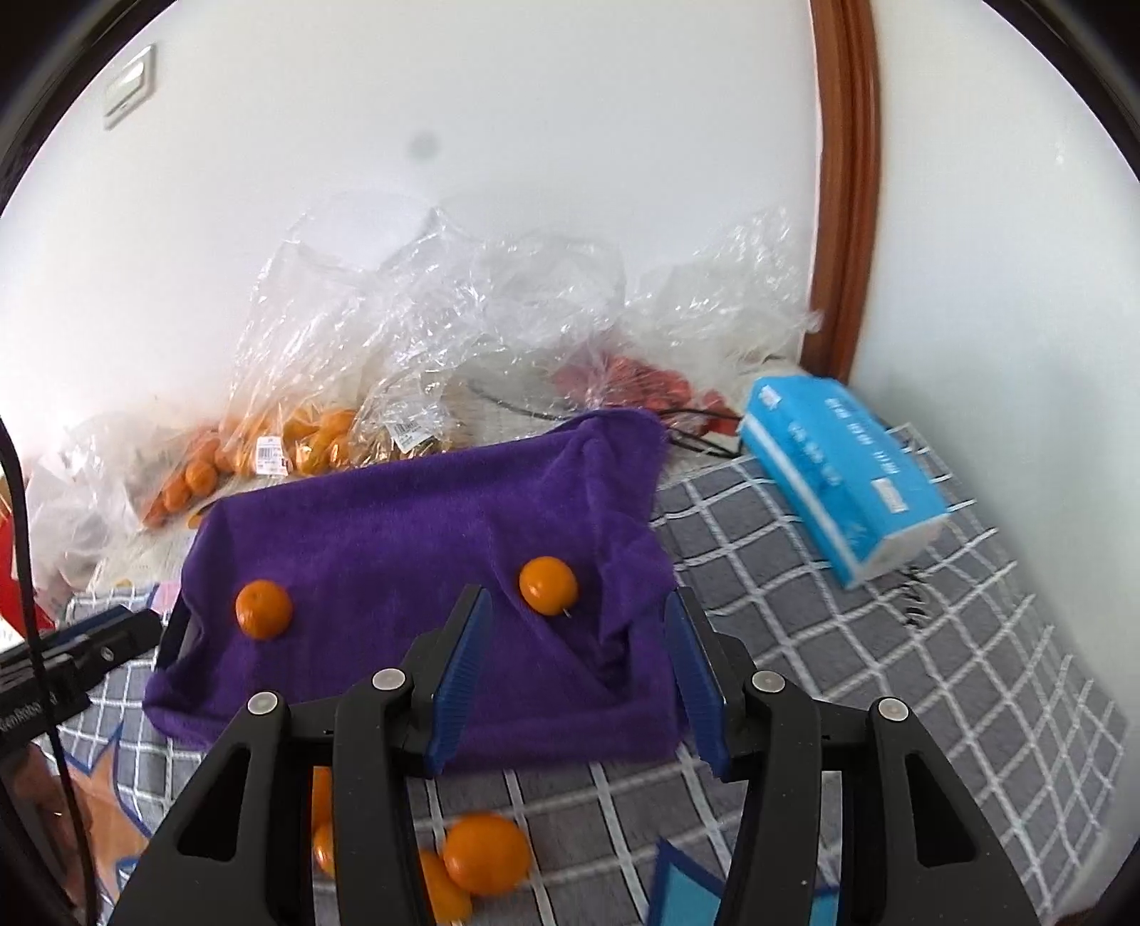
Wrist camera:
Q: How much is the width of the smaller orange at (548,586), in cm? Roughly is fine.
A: 3
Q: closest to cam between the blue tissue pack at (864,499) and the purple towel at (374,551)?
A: blue tissue pack
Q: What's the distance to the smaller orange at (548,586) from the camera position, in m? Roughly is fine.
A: 0.23
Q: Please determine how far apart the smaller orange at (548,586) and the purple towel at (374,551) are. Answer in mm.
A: 140
